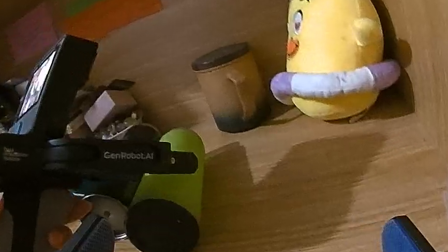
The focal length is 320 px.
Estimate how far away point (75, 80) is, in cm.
19.5
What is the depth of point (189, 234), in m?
0.26
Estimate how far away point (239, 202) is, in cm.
32.0
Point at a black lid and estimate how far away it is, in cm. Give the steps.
Location: (227, 53)
Opposite edges: (191, 66), (249, 47)
Size in the image = √((249 − 191)² + (66 − 47)²) = 61 px
Actual size ≈ 8.8 cm
Depth = focal length × actual size / size in the image = 320 × 8.8 / 61 = 46.2 cm
